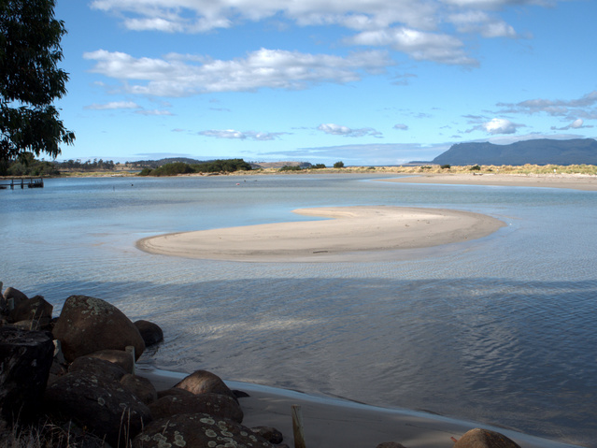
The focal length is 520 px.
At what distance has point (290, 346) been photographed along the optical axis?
7.25 meters

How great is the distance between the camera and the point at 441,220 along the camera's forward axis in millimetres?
22568

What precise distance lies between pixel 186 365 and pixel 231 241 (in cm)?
1107

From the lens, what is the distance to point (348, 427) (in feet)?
15.3

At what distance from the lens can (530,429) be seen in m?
4.83

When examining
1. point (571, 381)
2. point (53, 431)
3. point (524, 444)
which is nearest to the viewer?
point (53, 431)

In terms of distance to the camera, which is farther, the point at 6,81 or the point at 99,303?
the point at 6,81

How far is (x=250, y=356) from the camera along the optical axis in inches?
271

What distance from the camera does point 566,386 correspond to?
5.75m

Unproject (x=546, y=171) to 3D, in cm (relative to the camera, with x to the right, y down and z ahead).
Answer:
(3653, -772, 7647)

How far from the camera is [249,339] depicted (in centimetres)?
759

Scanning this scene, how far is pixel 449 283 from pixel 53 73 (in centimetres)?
886

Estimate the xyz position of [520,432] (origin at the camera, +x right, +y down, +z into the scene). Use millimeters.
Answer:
(2045, 1916, 4768)

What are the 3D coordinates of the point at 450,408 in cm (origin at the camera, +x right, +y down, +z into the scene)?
(156, 188, 530)

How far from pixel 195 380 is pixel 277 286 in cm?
600

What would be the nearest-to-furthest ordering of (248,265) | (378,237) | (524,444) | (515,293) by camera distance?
(524,444) < (515,293) < (248,265) < (378,237)

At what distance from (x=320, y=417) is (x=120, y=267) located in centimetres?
989

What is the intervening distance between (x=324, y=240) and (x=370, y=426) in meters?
12.6

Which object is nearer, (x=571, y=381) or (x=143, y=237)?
(x=571, y=381)

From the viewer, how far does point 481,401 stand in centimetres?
544

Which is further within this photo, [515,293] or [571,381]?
[515,293]

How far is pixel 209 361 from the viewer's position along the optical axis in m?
6.77

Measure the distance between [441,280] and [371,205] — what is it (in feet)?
70.1
